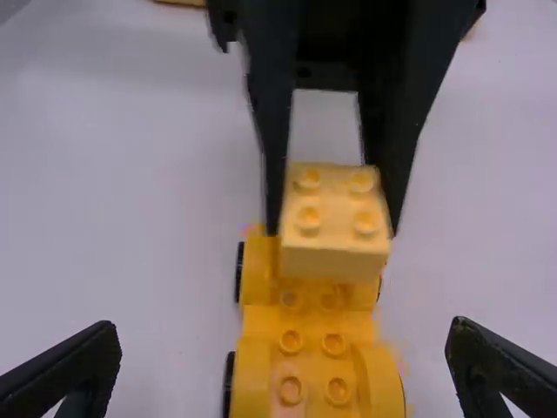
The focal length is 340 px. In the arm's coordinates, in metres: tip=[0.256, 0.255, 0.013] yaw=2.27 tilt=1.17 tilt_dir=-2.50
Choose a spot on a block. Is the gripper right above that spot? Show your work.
Block: at (335, 225)
Going straight down, the gripper lands at: (272, 366)
Gap right in the picture: about 0.015 m
Gap up in the picture: about 0.030 m
Picture right, in the arm's axes = (cos(yaw), sin(yaw)) = (cos(2.27), sin(2.27)) = (-0.644, 0.765)
Picture up, in the arm's axes = (-sin(yaw), cos(yaw)) = (-0.765, -0.644)
Move = gap right * picture right + gap up * picture up = 0.015 * (-0.644, 0.765) + 0.030 * (-0.765, -0.644) = (-0.033, -0.008) m
Goal = tip + move = (0.256, 0.255) + (-0.033, -0.008) = (0.223, 0.247) m
Distance to move = sqrt((-0.033)^2 + (-0.008)^2) = 0.034 m
Lined up (within 0.02 m)? 0.034 >= 0.02, so no
